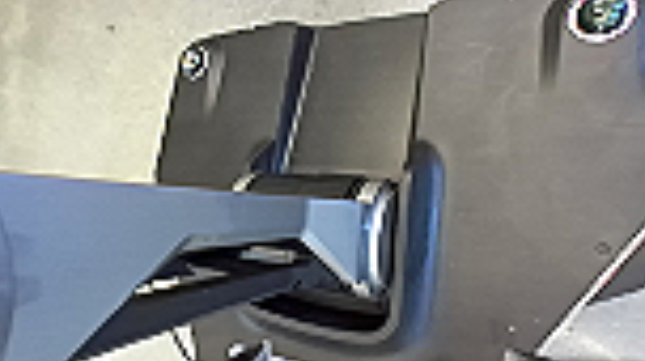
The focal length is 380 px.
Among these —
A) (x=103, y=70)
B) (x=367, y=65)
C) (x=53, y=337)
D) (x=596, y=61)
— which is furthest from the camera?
(x=103, y=70)

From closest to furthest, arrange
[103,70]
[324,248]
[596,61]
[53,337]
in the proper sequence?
1. [53,337]
2. [324,248]
3. [596,61]
4. [103,70]

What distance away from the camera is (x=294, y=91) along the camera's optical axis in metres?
0.554

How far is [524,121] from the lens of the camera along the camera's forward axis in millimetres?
385

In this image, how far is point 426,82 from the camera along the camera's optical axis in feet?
1.426

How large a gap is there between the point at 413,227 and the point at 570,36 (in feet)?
0.817

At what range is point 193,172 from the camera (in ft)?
1.920

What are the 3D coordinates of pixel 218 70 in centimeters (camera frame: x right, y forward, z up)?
(-16.1, 60.1, 17.1)

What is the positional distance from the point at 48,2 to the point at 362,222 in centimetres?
151.4

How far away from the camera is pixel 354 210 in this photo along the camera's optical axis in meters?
0.340

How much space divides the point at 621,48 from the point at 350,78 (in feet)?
1.001

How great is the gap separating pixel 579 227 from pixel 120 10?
4.170 ft

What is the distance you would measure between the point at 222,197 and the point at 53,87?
1.380 metres

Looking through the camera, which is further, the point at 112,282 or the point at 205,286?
the point at 205,286

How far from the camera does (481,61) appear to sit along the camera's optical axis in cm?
41.4

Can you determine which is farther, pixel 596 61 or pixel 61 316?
pixel 596 61

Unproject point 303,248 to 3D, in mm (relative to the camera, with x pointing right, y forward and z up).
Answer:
(-15, 296, -52)

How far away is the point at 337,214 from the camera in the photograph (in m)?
0.319

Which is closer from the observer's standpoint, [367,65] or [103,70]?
[367,65]

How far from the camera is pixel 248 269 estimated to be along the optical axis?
26.7 cm

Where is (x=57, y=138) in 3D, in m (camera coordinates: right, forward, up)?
(-0.842, 1.245, 0.135)

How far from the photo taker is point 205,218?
0.203 metres

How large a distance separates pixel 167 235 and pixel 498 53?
15.06 inches
